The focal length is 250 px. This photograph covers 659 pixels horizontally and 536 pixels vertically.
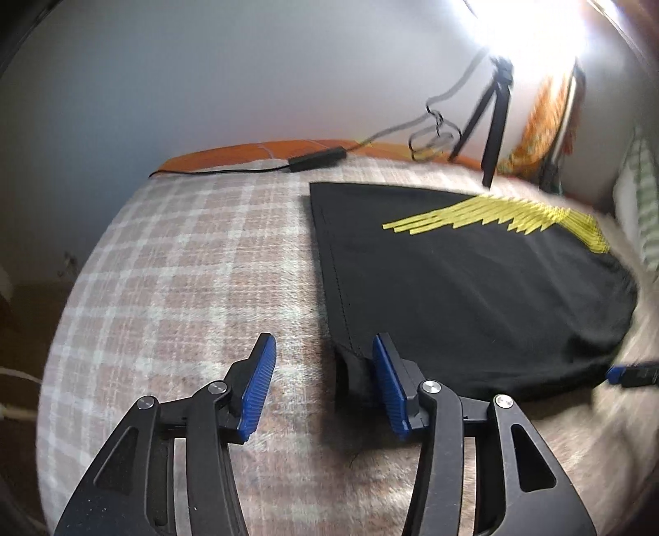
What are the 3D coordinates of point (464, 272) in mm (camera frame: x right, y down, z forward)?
(108, -2, 177)

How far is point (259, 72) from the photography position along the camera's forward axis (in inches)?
10.15

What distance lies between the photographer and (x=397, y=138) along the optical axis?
349 mm

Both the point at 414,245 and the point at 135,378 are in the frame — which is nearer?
the point at 135,378

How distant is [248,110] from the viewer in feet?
0.99

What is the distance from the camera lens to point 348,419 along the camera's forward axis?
0.375 feet

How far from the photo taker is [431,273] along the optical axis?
17.4 centimetres

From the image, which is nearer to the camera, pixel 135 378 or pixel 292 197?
pixel 135 378

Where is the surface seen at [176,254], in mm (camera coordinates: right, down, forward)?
(-123, -17, 184)

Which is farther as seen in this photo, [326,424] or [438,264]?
[438,264]

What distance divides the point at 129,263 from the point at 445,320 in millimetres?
255

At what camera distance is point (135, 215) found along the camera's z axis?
0.22m

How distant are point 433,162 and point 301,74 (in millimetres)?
223

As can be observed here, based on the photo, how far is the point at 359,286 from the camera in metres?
0.16

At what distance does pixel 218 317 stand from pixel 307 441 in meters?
0.09

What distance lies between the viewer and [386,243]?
19.2 centimetres

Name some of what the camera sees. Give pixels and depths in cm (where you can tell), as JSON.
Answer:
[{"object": "pants", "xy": [461, 289], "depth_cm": 16.7}, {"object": "looped cable", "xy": [437, 132]}, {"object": "black tripod", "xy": [494, 120], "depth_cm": 24.7}, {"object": "small black power brick", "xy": [317, 159], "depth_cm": 26.7}, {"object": "pink-and-white checked blanket", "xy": [173, 256], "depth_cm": 18.2}]

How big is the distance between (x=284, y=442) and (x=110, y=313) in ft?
0.53
